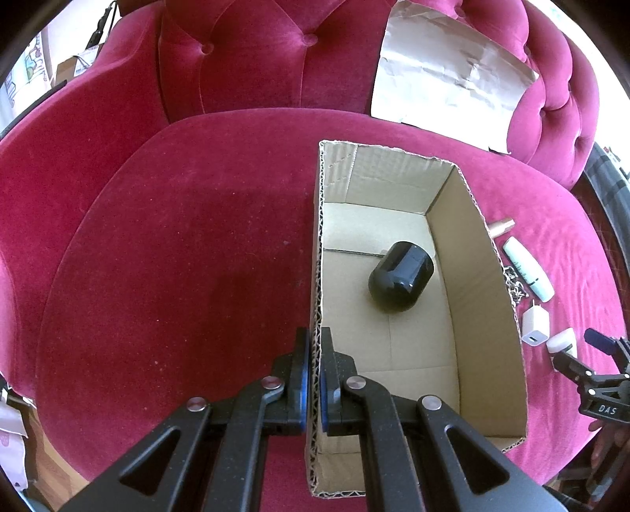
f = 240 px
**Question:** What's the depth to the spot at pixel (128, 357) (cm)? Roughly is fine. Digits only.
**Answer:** 14

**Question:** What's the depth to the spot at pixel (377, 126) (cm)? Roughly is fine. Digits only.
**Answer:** 32

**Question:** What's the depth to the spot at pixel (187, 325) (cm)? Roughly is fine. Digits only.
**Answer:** 16

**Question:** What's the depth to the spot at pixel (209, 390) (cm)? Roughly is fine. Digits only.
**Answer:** 14

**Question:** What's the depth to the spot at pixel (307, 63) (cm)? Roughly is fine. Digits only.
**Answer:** 30

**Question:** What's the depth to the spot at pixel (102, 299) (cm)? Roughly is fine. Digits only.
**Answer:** 17

